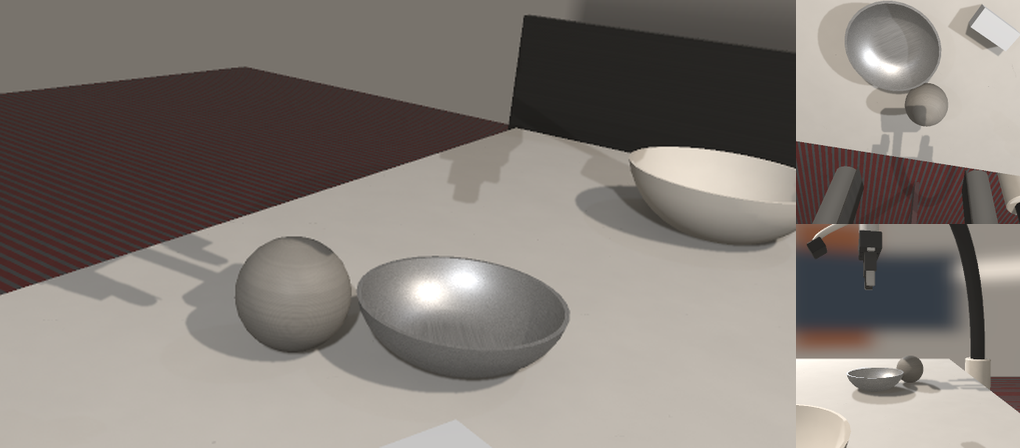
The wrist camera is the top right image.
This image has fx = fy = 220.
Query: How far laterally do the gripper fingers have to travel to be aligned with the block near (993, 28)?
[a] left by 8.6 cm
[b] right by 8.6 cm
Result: [b]
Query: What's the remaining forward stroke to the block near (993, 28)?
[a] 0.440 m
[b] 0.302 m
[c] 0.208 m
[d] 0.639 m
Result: [c]
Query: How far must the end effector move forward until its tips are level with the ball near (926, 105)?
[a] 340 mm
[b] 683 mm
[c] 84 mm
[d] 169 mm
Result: [d]
